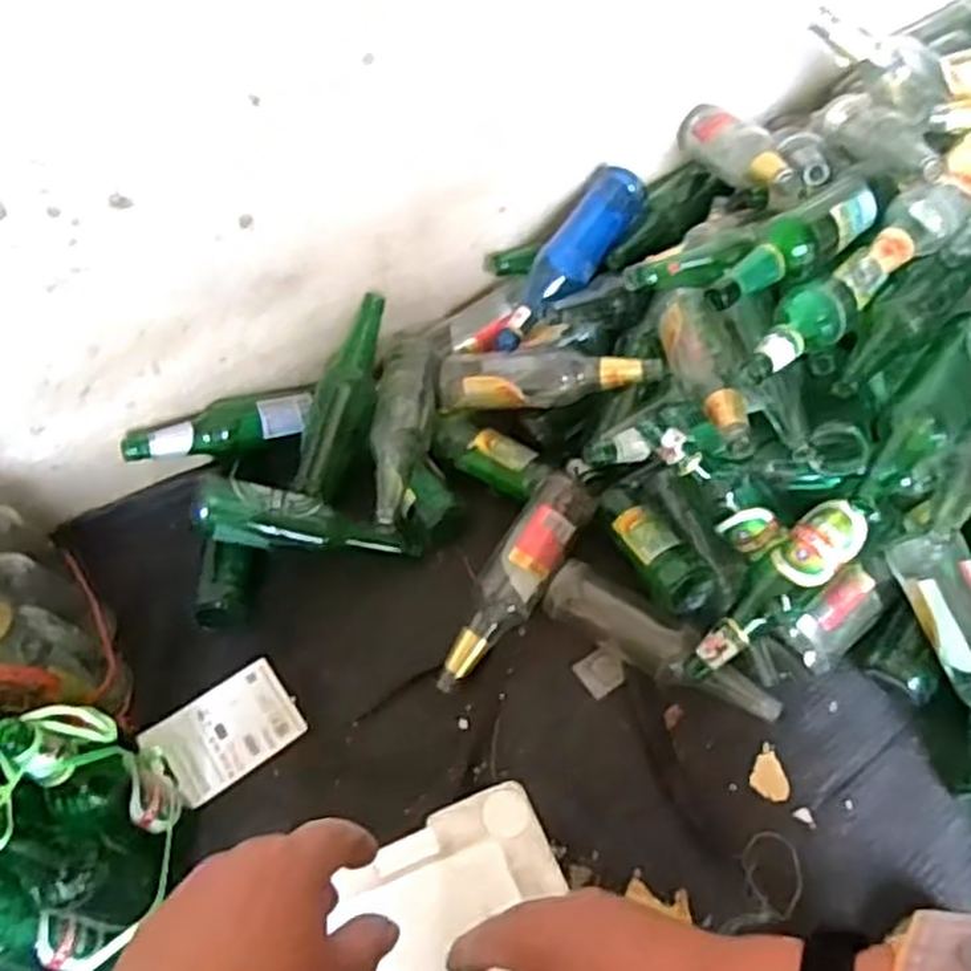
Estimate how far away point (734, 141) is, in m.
1.02
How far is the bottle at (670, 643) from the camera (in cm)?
92.7
